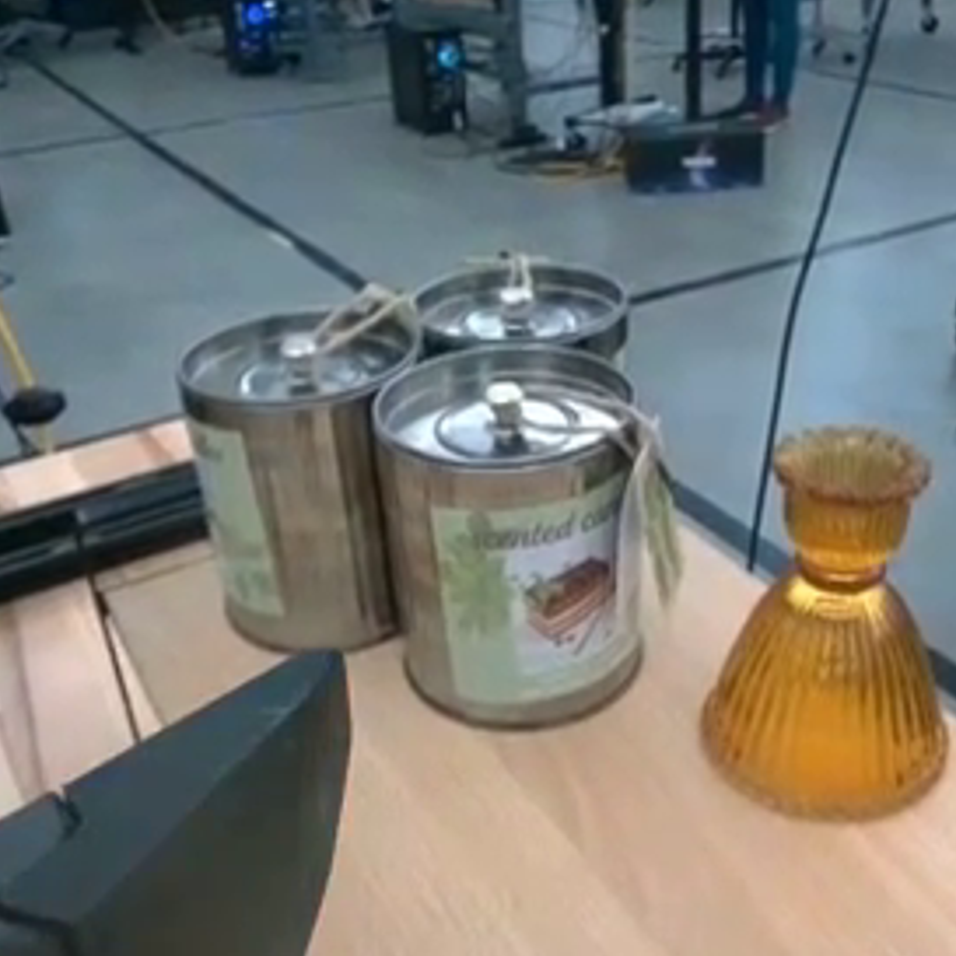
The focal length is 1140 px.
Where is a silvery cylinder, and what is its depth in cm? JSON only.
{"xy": [502, 453], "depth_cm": 30.1}
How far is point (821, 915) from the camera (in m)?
0.276
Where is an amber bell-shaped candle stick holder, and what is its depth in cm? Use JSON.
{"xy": [824, 719], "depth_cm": 30.1}
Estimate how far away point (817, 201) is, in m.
4.281
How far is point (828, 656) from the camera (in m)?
0.301
